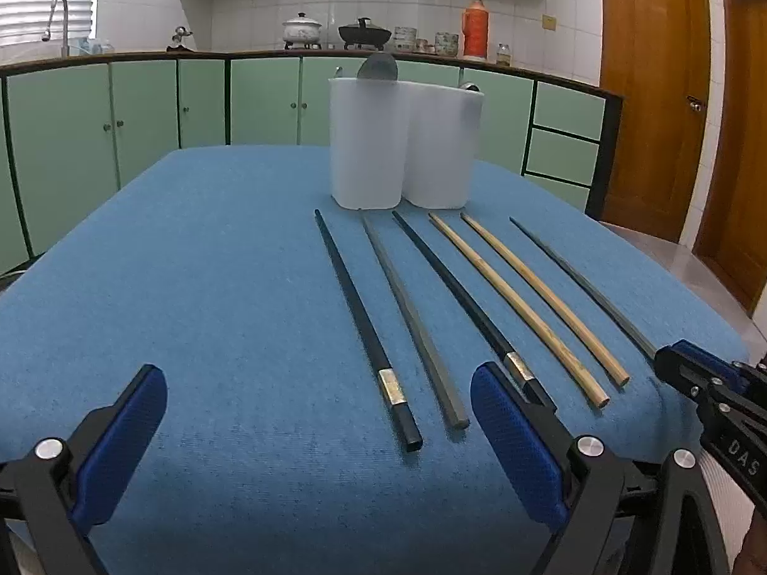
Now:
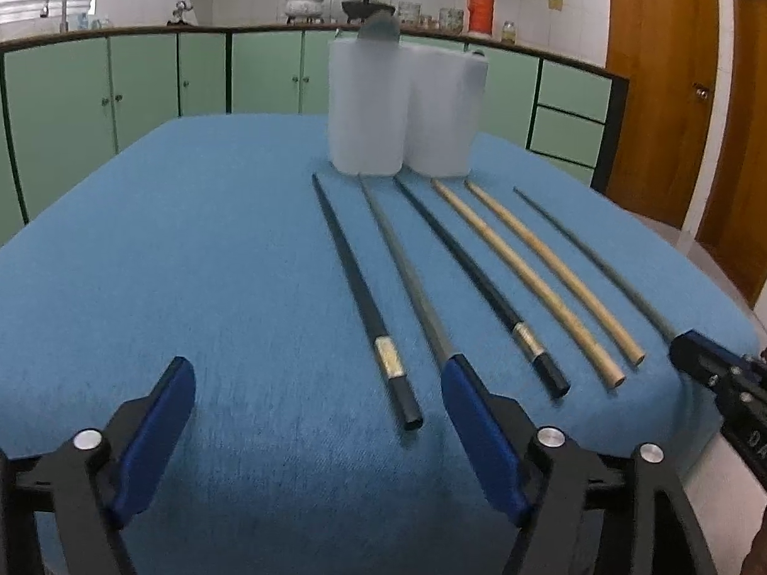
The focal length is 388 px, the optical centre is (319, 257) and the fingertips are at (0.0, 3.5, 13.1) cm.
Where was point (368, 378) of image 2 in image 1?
[374, 406]
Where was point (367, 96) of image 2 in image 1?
[367, 134]
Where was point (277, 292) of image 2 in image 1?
[288, 327]
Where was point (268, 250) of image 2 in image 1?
[277, 287]
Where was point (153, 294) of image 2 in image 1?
[171, 330]
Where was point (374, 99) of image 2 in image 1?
[373, 136]
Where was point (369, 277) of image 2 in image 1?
[372, 312]
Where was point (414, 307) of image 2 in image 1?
[414, 340]
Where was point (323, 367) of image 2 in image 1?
[333, 397]
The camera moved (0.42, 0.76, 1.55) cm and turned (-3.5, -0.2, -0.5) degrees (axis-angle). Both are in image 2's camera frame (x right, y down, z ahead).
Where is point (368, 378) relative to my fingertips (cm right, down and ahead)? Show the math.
Same point in image 1: (374, 406)
Lens distortion: small
With the camera's turn undone = (374, 406) rotated by (3.5, 0.2, 0.5) degrees = (373, 380)
Disparity in x = 373 − 368 = 5 px, too small to triangulate
Estimated depth ≈ 13.9 cm
Right of the camera ≈ 1.9 cm
Down from the camera ≈ 4.5 cm
From the fingertips = (right, down, depth) − fingertips = (1.9, 4.5, 13.9) − (0.0, 3.5, 13.1) = (1.9, 1.0, 0.8) cm
Between the fingers? maybe
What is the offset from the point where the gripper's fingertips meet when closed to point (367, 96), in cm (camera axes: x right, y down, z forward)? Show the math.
Same point in image 1: (367, 134)
Lens distortion: too large to triangulate
Estimated depth ≈ 30.8 cm
Right of the camera ≈ 4.1 cm
Down from the camera ≈ -13.7 cm
From the fingertips = (right, down, depth) − fingertips = (4.1, -13.7, 30.8) − (0.0, 3.5, 13.1) = (4.1, -17.2, 17.7) cm
Between the fingers? no
